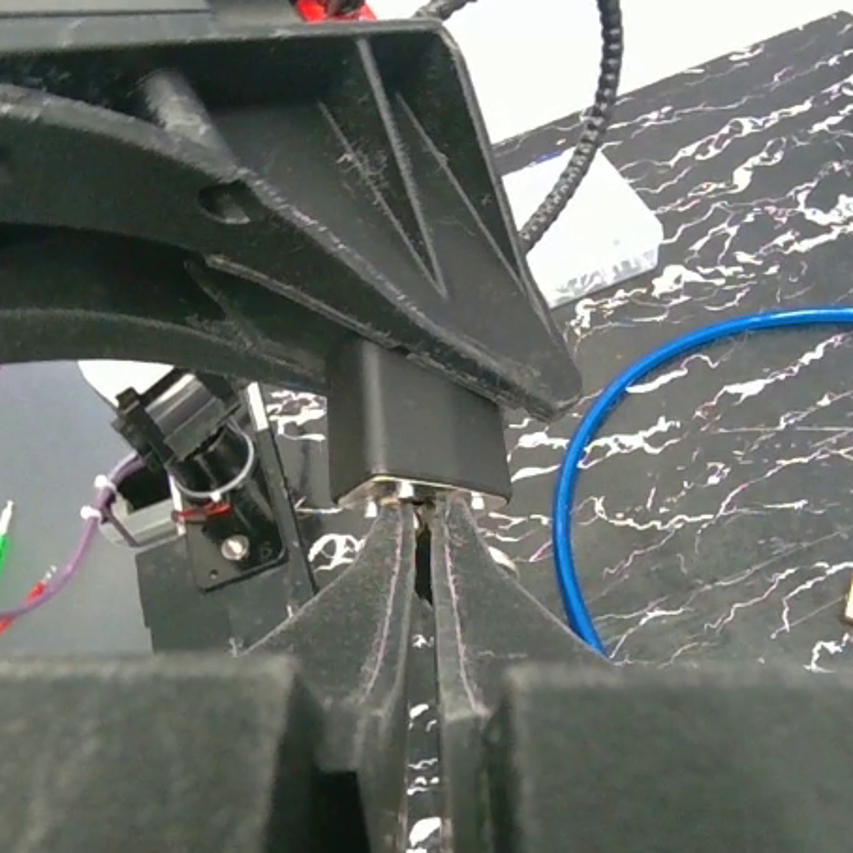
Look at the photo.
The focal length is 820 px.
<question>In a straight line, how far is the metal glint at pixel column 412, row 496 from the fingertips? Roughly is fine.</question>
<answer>1 centimeter</answer>
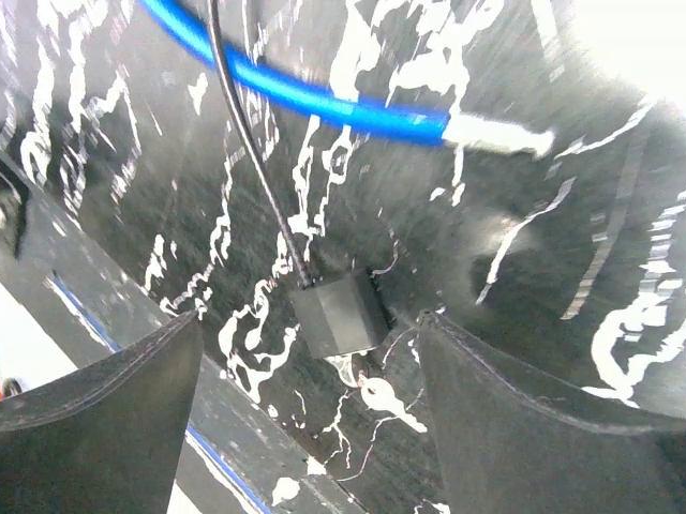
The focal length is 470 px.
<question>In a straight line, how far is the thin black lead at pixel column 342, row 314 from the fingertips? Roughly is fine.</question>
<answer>5 centimeters</answer>
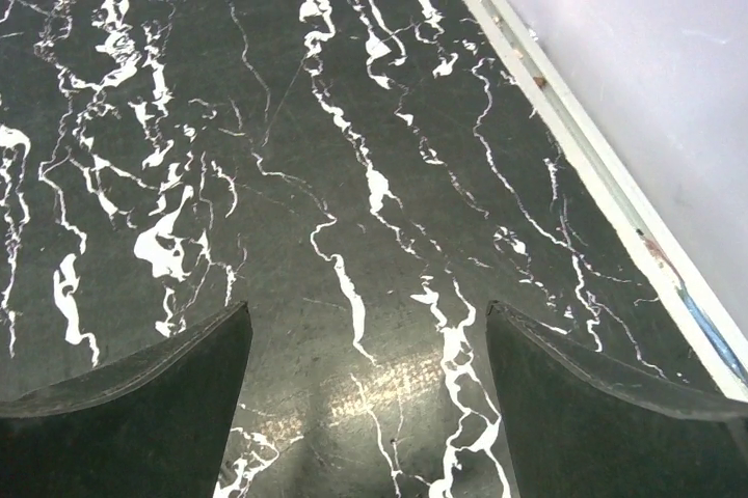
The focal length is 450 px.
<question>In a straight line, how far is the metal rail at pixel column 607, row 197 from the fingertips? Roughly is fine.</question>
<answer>18 centimeters</answer>
